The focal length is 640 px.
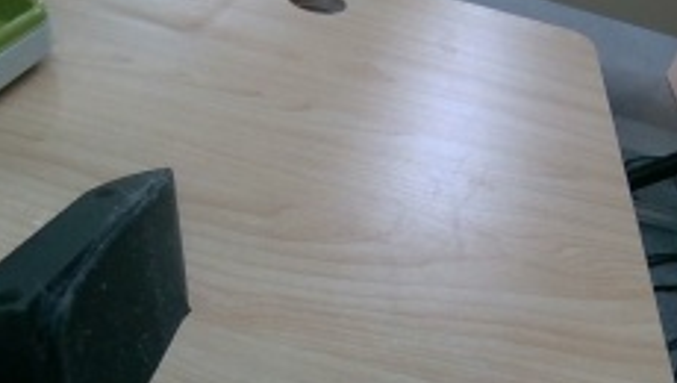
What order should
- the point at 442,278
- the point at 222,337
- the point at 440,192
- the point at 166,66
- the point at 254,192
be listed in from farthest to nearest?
the point at 166,66
the point at 440,192
the point at 254,192
the point at 442,278
the point at 222,337

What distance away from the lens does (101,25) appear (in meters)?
0.46

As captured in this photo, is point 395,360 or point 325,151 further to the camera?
point 325,151

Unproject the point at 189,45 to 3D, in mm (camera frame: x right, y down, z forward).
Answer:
(-100, -100, 450)

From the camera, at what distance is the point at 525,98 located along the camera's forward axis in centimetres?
46.6

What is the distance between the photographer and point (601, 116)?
463 mm

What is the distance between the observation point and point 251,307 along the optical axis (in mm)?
283

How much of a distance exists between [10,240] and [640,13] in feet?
5.04

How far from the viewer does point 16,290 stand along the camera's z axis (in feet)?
0.22

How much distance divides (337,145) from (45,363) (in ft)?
1.06

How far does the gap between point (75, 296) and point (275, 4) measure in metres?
0.48

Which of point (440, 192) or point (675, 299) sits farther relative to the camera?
point (675, 299)

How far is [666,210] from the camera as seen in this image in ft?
5.17

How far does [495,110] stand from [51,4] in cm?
32.0

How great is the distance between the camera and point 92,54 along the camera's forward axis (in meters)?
0.42

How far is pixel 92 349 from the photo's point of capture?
0.236 feet

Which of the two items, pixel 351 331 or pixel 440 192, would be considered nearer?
pixel 351 331

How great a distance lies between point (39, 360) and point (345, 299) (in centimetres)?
23.4

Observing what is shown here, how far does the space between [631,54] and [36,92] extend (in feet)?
7.42

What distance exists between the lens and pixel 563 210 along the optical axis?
36.9 centimetres

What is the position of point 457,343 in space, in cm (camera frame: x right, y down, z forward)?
(5.4, 6.8, 28.2)

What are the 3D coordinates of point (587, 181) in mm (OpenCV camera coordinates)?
(160, -7, 395)

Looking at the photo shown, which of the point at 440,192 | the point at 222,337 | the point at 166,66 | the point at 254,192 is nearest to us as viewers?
the point at 222,337
